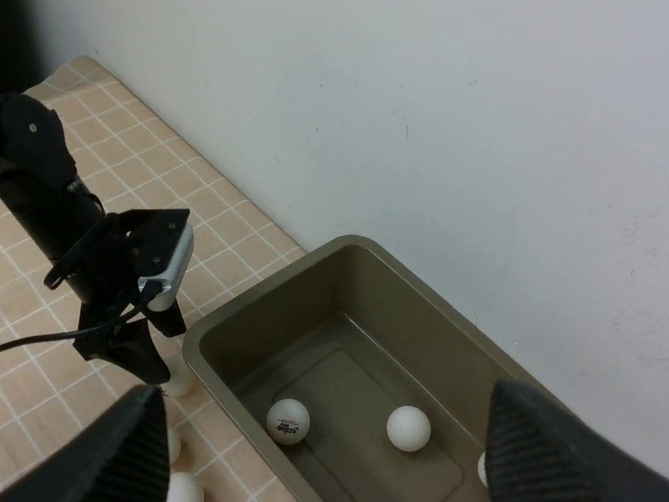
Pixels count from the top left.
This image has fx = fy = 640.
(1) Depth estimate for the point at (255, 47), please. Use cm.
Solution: 65.1 cm
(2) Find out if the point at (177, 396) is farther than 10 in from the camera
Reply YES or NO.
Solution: YES
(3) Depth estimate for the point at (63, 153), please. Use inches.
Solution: 18.1 in
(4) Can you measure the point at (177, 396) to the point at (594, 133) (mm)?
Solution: 421 mm
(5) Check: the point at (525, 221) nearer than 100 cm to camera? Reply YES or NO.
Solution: YES
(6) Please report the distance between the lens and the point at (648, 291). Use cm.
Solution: 45.4 cm
